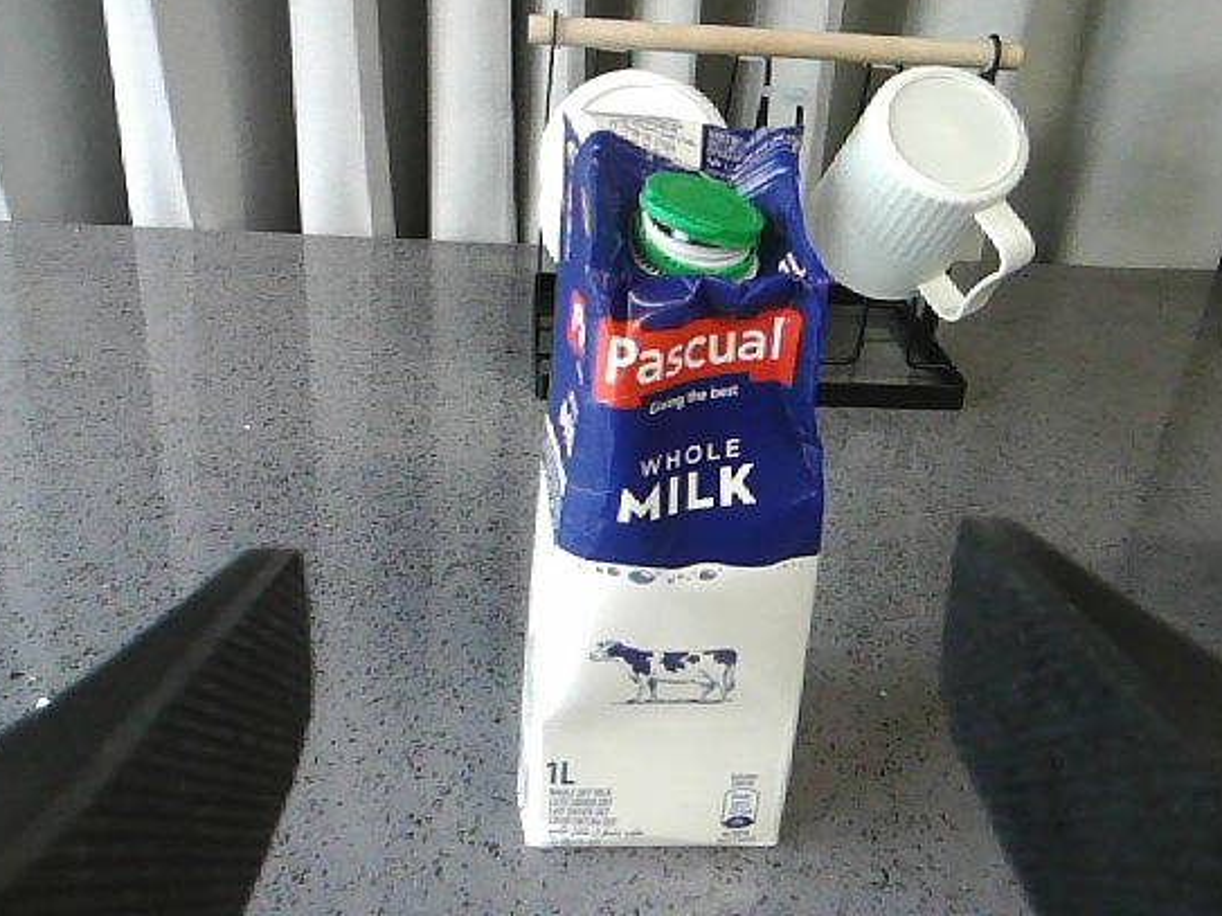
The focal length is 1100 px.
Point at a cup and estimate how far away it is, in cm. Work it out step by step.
Position in the image: (930, 163)
Opposite edges: (872, 297), (1005, 99)
Size in the image = sqrt((1005 - 872)**2 + (297 - 99)**2) = 239 px
Actual size ~ 11.6 cm
Depth = focal length * actual size / size in the image = 1100 * 11.6 / 239 = 53.4 cm
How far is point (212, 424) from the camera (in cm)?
51.2
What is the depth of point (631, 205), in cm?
26.6
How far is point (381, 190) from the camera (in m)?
0.730
